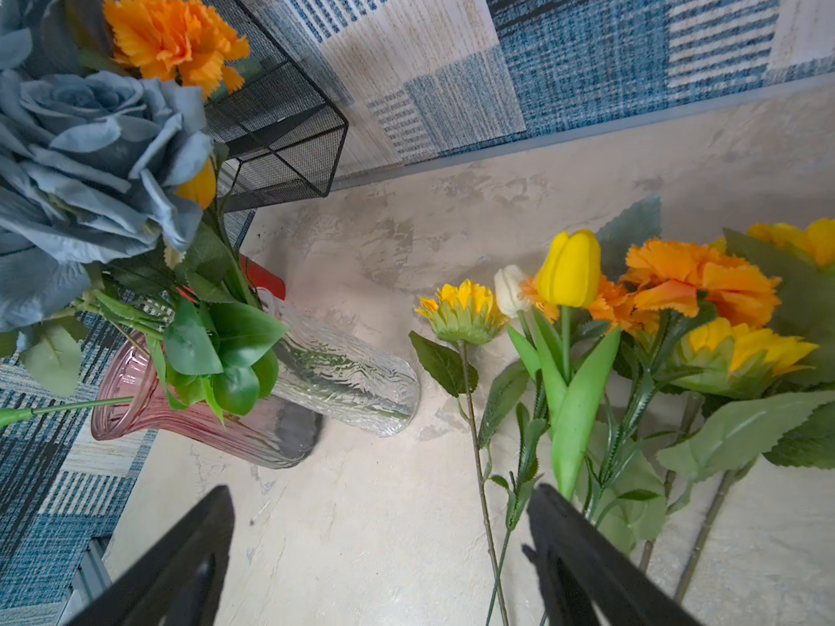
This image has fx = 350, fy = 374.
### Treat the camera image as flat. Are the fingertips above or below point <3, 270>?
The fingertips appear below point <3, 270> in the camera image.

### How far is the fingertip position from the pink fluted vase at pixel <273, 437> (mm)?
About 344mm straight-line.

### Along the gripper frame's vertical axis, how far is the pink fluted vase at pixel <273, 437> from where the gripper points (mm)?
Move 215mm down.

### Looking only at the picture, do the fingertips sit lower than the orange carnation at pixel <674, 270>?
Yes.

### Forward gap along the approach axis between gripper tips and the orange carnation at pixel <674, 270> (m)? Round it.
About 0.13m along the axis.

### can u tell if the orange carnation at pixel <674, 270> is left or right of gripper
I'm going with right.

